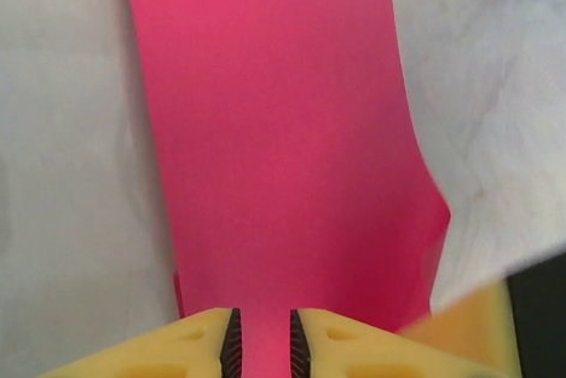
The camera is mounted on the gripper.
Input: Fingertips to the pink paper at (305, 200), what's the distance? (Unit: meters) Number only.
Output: 0.048
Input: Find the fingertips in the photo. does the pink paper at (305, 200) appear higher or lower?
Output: higher
